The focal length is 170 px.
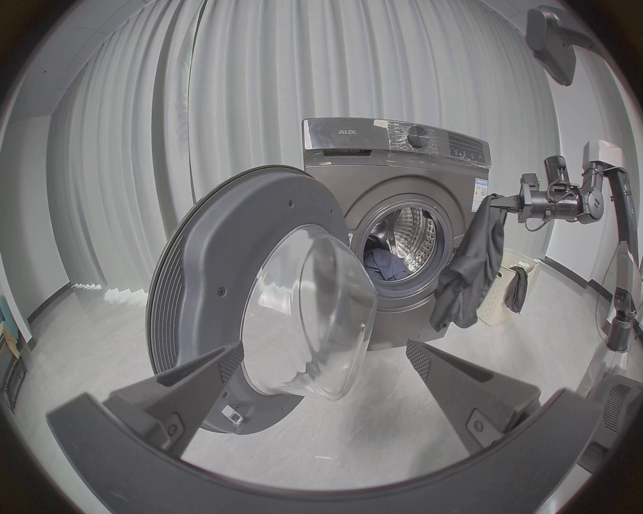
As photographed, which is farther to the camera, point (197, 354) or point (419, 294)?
point (419, 294)

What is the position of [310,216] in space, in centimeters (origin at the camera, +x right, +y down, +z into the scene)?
(-1.5, -5.9, 25.7)

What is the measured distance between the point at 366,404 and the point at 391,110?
4.516 ft

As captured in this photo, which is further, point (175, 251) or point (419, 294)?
point (419, 294)

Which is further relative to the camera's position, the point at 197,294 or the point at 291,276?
the point at 291,276

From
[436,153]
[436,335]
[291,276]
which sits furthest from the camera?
[436,335]

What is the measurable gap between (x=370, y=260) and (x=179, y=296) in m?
0.73

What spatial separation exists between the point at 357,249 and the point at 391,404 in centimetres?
55.7

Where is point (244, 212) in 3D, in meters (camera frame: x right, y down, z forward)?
(-0.070, -0.039, 0.148)

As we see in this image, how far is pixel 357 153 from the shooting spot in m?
0.39

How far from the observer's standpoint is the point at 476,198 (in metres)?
0.42

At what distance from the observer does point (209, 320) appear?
0.417ft

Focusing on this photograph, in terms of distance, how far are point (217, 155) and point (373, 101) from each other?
0.89 metres

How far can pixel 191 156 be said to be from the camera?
2.461 ft

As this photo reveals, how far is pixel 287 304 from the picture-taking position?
7.28 inches

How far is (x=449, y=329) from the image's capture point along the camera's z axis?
73.8 cm

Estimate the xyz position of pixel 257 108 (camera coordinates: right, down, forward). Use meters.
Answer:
(-0.337, -0.786, 0.718)

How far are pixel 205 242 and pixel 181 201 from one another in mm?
1055

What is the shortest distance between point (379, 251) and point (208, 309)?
72.9cm

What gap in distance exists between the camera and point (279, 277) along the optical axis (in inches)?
7.47

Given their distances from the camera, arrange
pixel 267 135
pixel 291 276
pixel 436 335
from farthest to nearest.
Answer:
pixel 267 135 > pixel 436 335 > pixel 291 276

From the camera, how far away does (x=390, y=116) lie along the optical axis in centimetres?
76.7

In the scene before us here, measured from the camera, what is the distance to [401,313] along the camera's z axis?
0.59 metres
